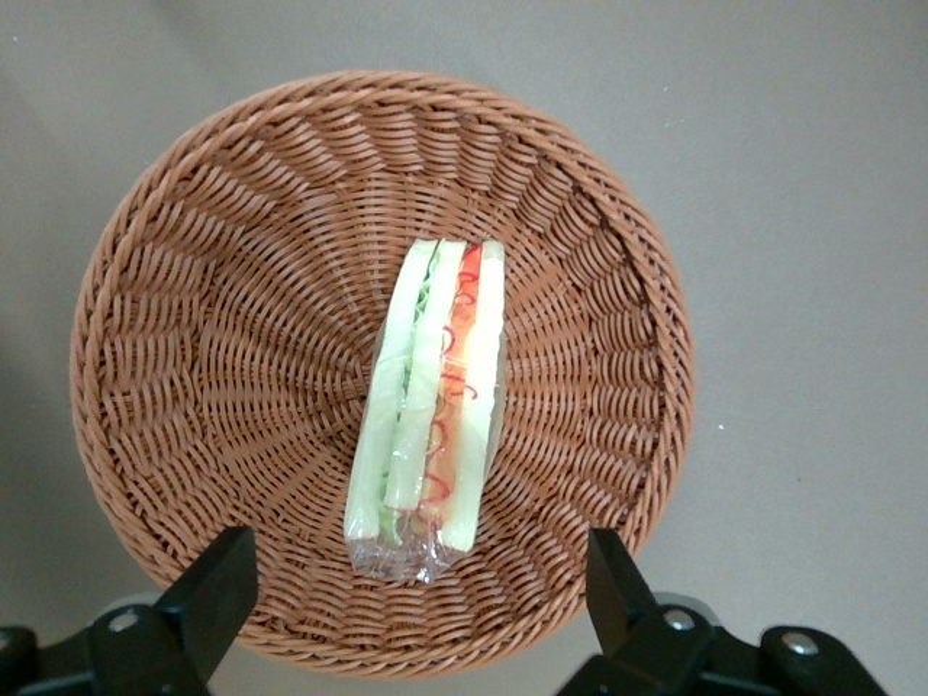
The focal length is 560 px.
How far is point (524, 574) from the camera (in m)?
0.302
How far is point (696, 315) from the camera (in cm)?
32.3
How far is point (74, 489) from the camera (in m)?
0.319
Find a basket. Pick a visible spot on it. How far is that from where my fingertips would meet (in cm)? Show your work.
Where the fingertips would meet: pixel (426, 535), depth ≈ 16.3 cm
Basket: pixel (247, 261), depth ≈ 29.5 cm
Ahead = object depth - fingertip depth = 29.5 - 16.3 = 13.2 cm
Right of the fingertips ≈ -10.4 cm
Down from the fingertips ≈ -10.2 cm
Distance = √(ahead² + right² + down²) = √(13.2² + (-10.4)² + (-10.2)²) = 19.7 cm
